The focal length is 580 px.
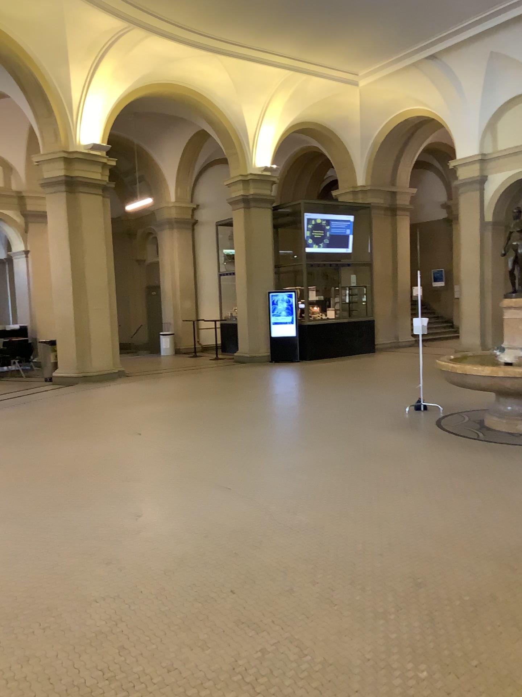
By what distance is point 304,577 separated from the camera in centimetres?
330

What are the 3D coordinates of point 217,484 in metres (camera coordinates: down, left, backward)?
(1.22, 0.36, -4.92)

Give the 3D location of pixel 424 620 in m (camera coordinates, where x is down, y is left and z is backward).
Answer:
(1.37, -0.80, -2.83)

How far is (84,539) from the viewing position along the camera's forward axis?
12.9 feet

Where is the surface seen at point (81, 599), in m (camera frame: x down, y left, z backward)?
(1.40, 0.97, -3.14)

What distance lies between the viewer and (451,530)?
386 centimetres

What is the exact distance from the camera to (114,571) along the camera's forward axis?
3.44m

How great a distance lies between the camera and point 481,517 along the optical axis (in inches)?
160

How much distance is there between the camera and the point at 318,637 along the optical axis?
2.73 meters

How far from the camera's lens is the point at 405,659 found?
2551 millimetres

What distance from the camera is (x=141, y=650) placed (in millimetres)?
2674

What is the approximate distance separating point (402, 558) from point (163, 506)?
1884mm

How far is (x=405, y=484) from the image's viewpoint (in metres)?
4.76

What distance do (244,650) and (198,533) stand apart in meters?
1.36
